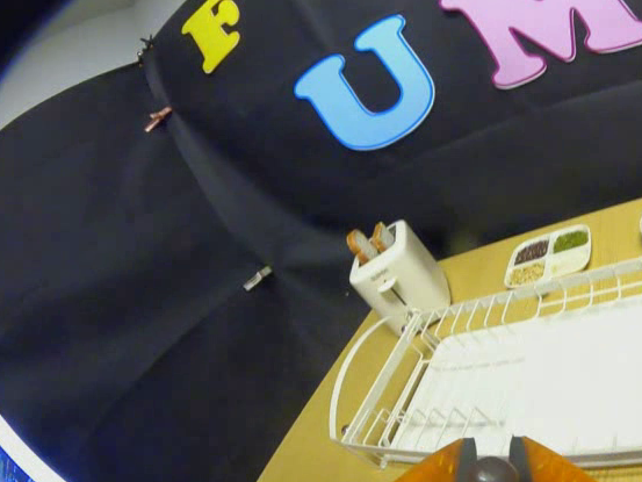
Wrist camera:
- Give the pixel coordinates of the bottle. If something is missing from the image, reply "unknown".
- unknown
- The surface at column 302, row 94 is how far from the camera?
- 89.0 centimeters
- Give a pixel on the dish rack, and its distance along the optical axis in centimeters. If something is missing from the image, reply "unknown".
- column 557, row 372, 32.1 centimeters
